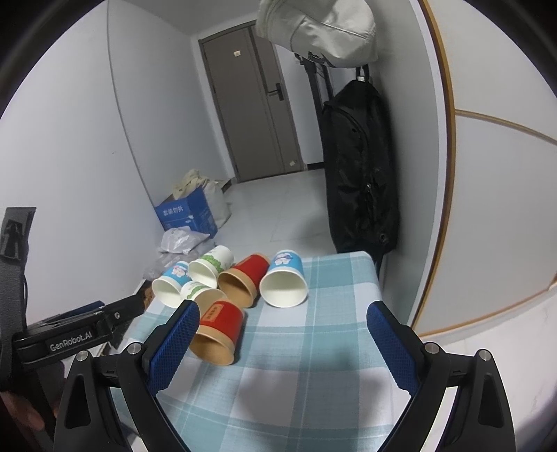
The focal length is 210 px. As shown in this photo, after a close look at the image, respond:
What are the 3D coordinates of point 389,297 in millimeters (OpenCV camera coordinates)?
(332, 179, 606)

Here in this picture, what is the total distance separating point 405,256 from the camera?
0.433 meters

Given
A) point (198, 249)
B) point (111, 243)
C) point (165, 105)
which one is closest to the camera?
point (111, 243)

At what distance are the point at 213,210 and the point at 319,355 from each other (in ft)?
4.740

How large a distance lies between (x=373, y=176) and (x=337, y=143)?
0.321 feet

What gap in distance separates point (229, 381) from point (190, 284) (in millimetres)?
173

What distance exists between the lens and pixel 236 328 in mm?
267

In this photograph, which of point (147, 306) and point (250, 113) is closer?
point (147, 306)

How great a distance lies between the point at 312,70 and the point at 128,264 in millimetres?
1341

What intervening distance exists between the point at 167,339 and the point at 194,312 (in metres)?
0.028

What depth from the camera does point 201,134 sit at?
1895 millimetres

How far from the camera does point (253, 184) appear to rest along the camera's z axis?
2346 mm

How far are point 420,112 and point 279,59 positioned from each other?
2.261 metres

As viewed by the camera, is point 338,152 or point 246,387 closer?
point 246,387

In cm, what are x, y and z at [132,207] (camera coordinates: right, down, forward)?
(-90.6, -20.1, 104.3)

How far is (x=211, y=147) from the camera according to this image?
2113 mm

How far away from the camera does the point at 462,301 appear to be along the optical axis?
1.226ft

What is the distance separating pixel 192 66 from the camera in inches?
64.05

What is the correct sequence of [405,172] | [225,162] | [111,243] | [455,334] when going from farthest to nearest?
[225,162] → [111,243] → [455,334] → [405,172]

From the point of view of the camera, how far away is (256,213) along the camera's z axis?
1673mm

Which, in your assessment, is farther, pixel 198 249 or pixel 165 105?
pixel 165 105

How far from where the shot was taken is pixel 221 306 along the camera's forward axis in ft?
0.909

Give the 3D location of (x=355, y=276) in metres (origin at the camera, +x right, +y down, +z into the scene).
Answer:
(0.118, 0.059, 0.337)
